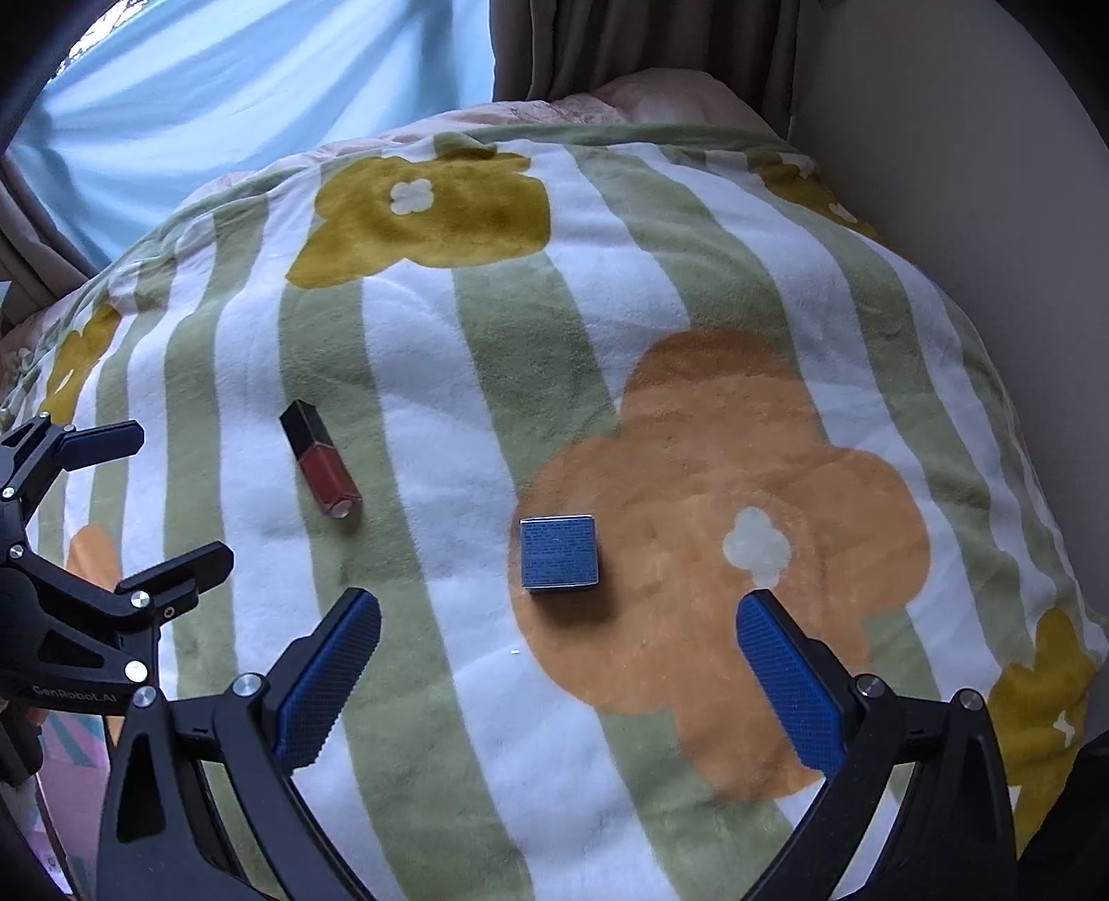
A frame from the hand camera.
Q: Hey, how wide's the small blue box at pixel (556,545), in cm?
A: 3.8 cm
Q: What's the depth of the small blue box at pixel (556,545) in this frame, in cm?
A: 20.7 cm
